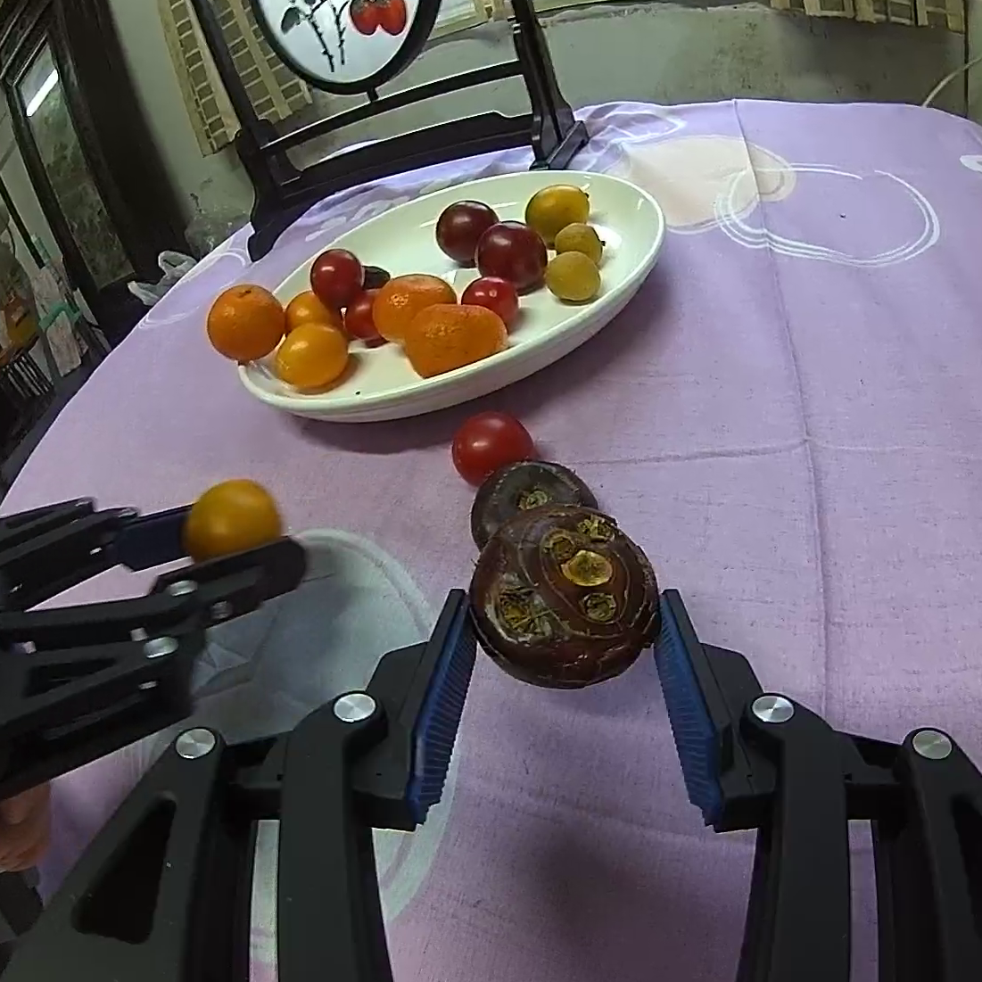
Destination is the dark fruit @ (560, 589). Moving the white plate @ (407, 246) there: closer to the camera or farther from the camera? closer
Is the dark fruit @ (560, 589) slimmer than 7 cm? yes
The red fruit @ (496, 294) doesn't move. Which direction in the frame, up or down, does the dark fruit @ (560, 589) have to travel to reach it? up
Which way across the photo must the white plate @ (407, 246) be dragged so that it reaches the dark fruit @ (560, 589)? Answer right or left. right
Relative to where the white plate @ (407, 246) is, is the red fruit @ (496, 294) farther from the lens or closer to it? closer
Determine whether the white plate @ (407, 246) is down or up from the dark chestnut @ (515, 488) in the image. up
